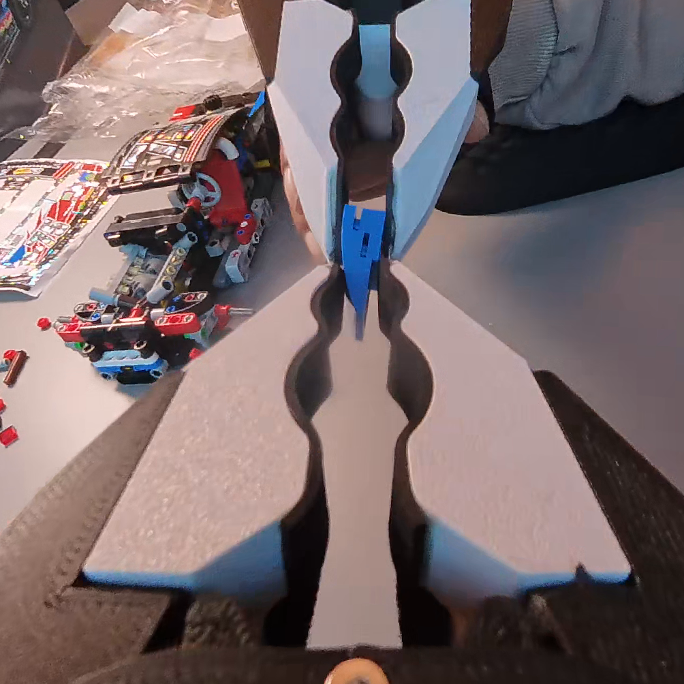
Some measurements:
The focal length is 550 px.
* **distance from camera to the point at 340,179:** 6.0 inches
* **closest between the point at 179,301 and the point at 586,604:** the point at 586,604
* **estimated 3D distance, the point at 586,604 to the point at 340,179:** 4.8 inches
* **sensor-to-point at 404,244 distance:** 6.0 inches
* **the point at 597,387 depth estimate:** 8.9 inches
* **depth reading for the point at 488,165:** 12.5 inches
